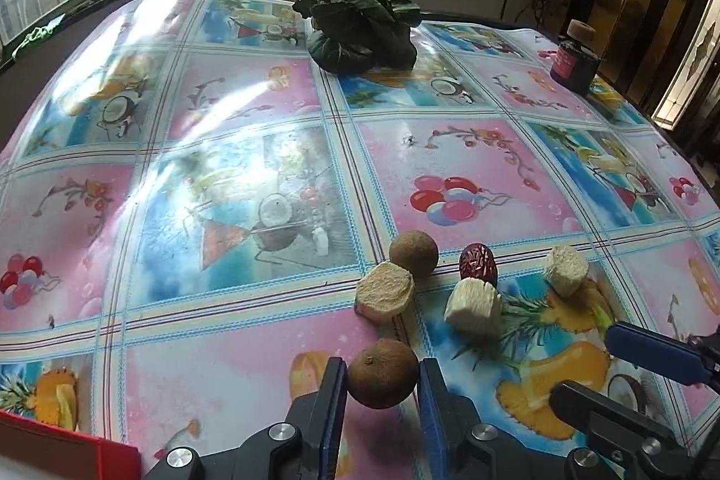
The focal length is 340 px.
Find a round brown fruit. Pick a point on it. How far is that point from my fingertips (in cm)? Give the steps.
Where the fingertips would meet: at (380, 377), depth ≈ 13.1 cm
Round brown fruit: at (383, 374), depth ≈ 11.2 cm
Ahead = object depth - fingertip depth = 11.2 - 13.1 = -1.9 cm
Right of the fingertips ≈ 0.1 cm
Down from the fingertips ≈ -0.6 cm
Straight-line distance = √(ahead² + right² + down²) = √((-1.9)² + 0.1² + (-0.6)²) = 2.0 cm
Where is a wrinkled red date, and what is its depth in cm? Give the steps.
Position in the image: (478, 264)
Edges: (459, 258), (497, 266)
Size in pixels = √((497 - 459)² + (266 - 258)²) = 39 px
True size ≈ 1.8 cm
Distance = focal length × true size / size in pixels = 340 × 1.8 / 39 = 15.7 cm
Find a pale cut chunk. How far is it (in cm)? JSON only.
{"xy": [385, 292], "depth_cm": 14.4}
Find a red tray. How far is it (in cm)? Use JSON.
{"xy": [120, 467], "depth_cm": 9.2}
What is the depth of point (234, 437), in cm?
12.2
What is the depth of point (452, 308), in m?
0.14
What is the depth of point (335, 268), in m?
0.17
